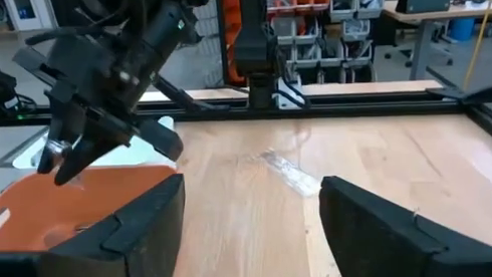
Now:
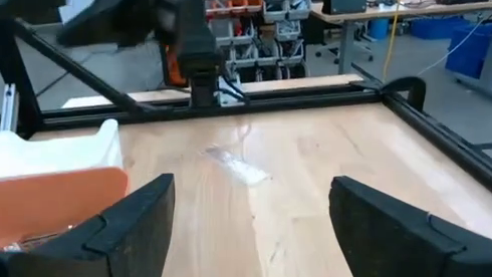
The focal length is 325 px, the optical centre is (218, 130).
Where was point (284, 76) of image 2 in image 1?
[348, 79]
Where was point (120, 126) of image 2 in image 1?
[176, 124]
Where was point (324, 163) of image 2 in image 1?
[392, 178]
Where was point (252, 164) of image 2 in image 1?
[309, 172]
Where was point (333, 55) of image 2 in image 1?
[405, 58]
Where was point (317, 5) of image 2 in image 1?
[391, 3]
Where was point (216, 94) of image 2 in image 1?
[274, 96]
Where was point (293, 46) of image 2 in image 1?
[360, 47]
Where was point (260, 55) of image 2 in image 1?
[323, 56]
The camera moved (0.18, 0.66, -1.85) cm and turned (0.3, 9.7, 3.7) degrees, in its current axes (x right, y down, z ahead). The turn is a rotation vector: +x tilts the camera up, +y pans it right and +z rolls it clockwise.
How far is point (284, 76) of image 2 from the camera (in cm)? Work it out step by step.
In image 1: (348, 79)
Lens distortion: small
Without the rotation = (348, 79) rotated by (-0.3, -9.7, -3.7) degrees = (284, 77)
Disparity in y = 77 − 76 = 1 px, too small to triangulate
Estimated depth ≈ 228.8 cm
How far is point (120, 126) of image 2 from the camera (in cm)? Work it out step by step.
In image 1: (176, 124)
Lens distortion: small
Without the rotation = (176, 124) rotated by (-0.3, -9.7, -3.7) degrees = (118, 130)
Disparity in y = 130 − 126 = 4 px, too small to triangulate
Estimated depth ≈ 66.6 cm
